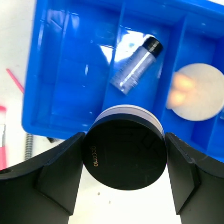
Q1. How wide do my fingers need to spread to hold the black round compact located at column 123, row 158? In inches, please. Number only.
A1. 2.3

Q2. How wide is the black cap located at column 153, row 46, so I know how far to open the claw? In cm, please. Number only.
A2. 2.7

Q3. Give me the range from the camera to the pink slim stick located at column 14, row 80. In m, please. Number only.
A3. 0.281

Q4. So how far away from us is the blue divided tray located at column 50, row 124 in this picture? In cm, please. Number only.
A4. 23.9

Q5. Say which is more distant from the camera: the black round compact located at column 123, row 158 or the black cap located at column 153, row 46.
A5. black cap

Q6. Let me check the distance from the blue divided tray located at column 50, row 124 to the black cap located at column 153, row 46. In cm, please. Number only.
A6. 17.9

